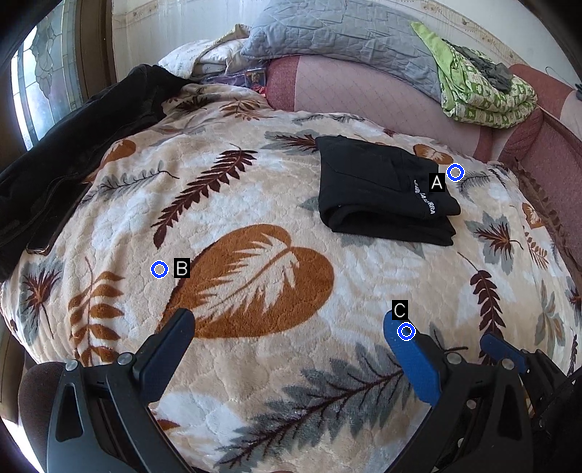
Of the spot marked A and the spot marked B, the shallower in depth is the spot marked B.
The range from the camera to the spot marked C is 8 cm.
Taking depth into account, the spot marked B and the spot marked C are 20 cm apart.
